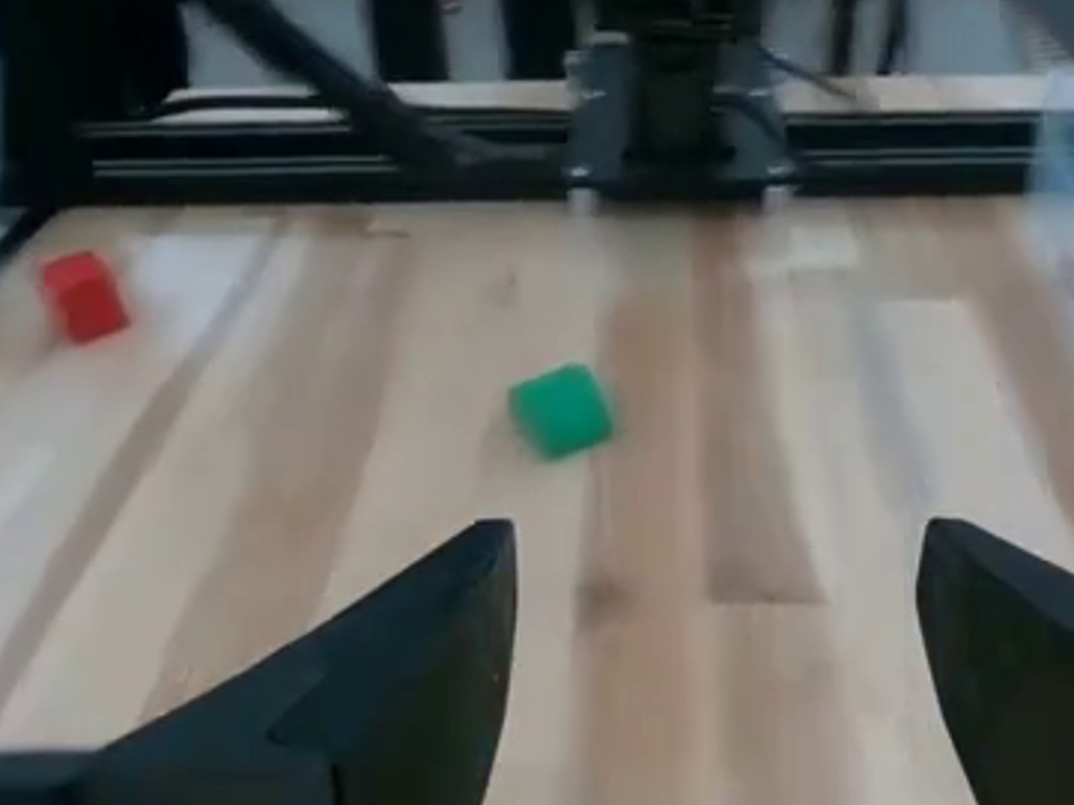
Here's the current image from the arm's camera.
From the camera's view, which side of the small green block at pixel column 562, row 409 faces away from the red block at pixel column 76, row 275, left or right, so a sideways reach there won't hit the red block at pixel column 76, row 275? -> right
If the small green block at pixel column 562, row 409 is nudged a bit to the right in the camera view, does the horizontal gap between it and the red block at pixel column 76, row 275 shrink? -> no
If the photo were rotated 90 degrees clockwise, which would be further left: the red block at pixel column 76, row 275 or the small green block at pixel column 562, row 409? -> the small green block
